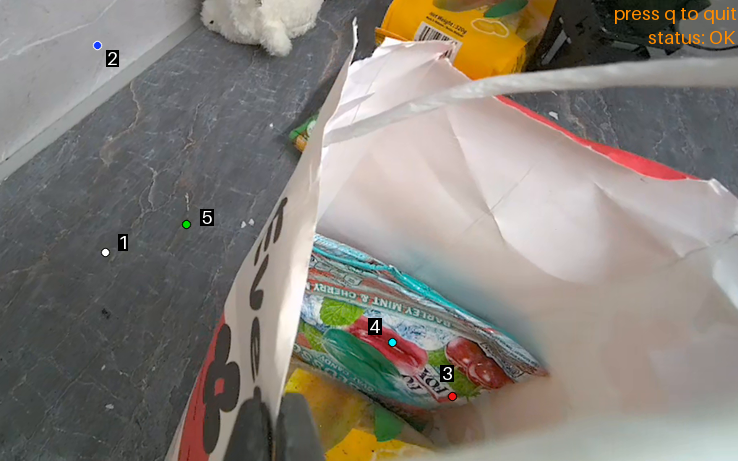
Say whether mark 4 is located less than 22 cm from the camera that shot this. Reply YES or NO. NO
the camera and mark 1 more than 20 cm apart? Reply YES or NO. YES
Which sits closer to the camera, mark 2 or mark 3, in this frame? mark 3
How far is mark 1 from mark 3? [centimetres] 28.5
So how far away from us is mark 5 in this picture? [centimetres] 40.8
